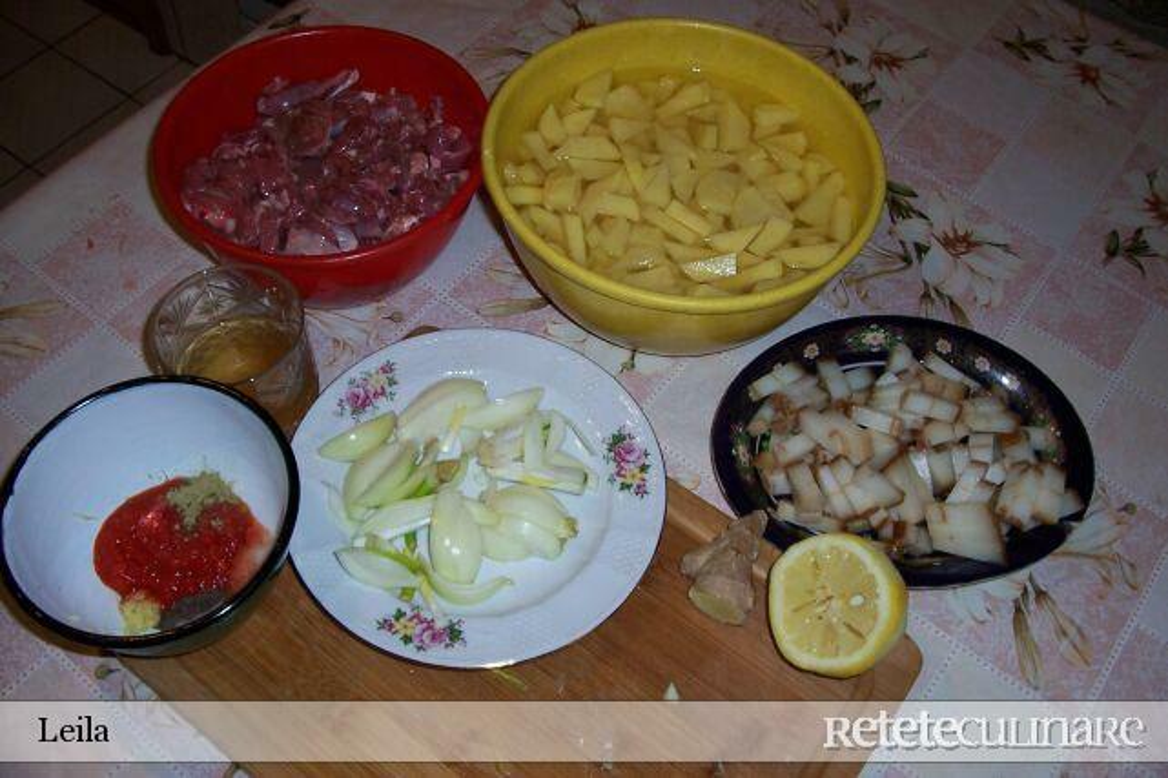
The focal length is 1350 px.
**Between the white plate at (540, 582) and the yellow bowl at (724, 66), what's closest to the camera?
1) the yellow bowl 2) the white plate**
2) the white plate

**Report the depth value at the floral patterned bowl at (875, 352).
1) 129.2 cm 2) 81.2 cm**
2) 81.2 cm

**distance from camera to the red bowl at (319, 61)?
1) 132.0 cm 2) 201.0 cm 3) 56.9 cm 4) 86.6 cm**
4) 86.6 cm

**depth of point (585, 414)
1) 152.8 cm 2) 77.7 cm**
2) 77.7 cm

**I'd like the distance from the camera to point (935, 290).
1) 127.5 cm 2) 87.0 cm**
2) 87.0 cm

